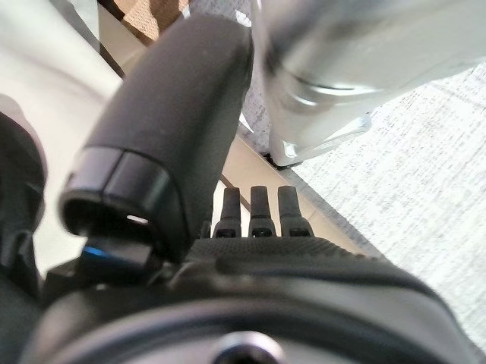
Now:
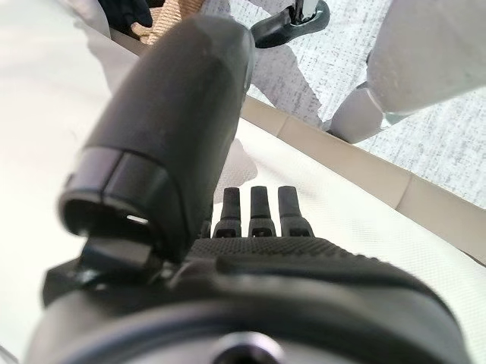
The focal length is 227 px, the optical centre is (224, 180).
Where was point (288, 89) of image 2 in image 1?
[254, 100]
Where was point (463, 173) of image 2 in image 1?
[386, 222]
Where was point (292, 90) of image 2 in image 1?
[258, 103]
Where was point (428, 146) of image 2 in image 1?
[362, 189]
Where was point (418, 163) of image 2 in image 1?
[349, 202]
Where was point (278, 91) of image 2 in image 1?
[245, 99]
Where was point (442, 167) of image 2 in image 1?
[369, 211]
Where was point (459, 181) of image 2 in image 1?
[381, 228]
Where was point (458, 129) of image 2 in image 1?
[393, 181]
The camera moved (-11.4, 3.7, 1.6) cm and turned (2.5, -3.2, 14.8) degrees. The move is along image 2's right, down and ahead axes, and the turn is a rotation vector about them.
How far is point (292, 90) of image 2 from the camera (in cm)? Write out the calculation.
In image 1: (258, 103)
Lens distortion: small
Corrected for the turn = (258, 103) rotated by (-2.5, 3.2, -14.8) degrees = (251, 106)
Disparity in x = 251 - 292 = -41 px
Pixels from centre = 251 - 224 = 27 px
Depth = (focal length * move right - pixels from centre * move ahead) / disparity = (227 * (-11.4) - 27 * 1.6) / (-41) = (-2587.8 - 43.2) / (-41) = -2631 / (-41) = 64.2 cm
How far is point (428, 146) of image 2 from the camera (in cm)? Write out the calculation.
In image 1: (362, 189)
Lens distortion: small
Corrected for the turn = (362, 189) rotated by (-2.5, 3.2, -14.8) degrees = (379, 161)
Disparity in x = 379 - 428 = -49 px
Pixels from centre = 379 - 224 = 155 px
Depth = (focal length * move right - pixels from centre * move ahead) / disparity = (227 * (-11.4) - 155 * 1.6) / (-49) = (-2587.8 - 248) / (-49) = -2835.8 / (-49) = 57.9 cm
